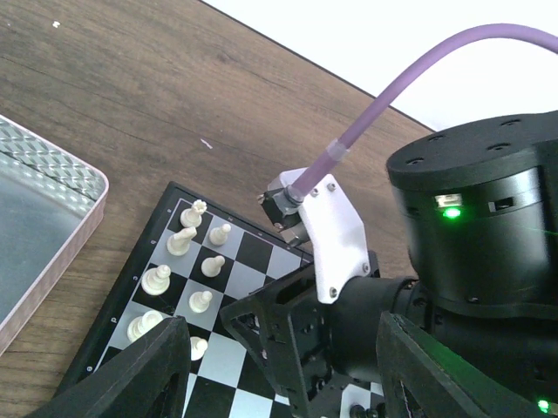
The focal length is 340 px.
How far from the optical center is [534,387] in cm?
12.0

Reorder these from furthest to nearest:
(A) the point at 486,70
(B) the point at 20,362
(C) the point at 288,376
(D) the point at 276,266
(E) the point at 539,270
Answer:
(A) the point at 486,70 > (D) the point at 276,266 > (B) the point at 20,362 > (C) the point at 288,376 > (E) the point at 539,270

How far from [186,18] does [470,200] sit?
0.448 meters

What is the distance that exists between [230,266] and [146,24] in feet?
1.002

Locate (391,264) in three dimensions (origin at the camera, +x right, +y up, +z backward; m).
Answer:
(0.136, -0.065, -0.424)

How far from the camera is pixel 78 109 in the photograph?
0.304 meters

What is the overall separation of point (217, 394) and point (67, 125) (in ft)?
0.831

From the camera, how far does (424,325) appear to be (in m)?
0.151

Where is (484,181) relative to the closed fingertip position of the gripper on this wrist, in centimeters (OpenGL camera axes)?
(6.1, 4.4, -0.8)

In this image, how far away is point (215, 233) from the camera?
0.944 feet

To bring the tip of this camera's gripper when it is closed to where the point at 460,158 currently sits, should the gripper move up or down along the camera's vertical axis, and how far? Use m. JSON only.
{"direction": "up", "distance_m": 0.052}

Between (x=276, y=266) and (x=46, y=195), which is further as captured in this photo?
(x=276, y=266)

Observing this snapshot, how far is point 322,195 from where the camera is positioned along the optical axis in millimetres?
207

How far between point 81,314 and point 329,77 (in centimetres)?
47.4

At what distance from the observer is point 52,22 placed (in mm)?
331

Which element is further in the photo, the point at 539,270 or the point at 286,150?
the point at 286,150

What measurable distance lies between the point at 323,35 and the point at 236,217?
370 millimetres

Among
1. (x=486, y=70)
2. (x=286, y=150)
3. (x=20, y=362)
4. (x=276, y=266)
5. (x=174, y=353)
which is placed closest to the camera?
(x=174, y=353)

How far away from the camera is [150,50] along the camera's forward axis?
38.0cm

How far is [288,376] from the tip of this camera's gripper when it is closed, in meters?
0.098

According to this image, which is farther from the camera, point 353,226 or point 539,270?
point 353,226

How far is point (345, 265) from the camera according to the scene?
0.197 m

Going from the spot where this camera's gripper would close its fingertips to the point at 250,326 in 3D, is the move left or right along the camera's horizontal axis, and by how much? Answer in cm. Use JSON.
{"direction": "left", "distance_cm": 2.4}

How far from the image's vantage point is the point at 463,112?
65.2 centimetres

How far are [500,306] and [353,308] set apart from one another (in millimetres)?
74

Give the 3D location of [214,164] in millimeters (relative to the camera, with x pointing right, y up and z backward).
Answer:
(-71, 49, -353)

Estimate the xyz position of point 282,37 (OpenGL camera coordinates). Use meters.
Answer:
(0.001, 0.278, -0.538)
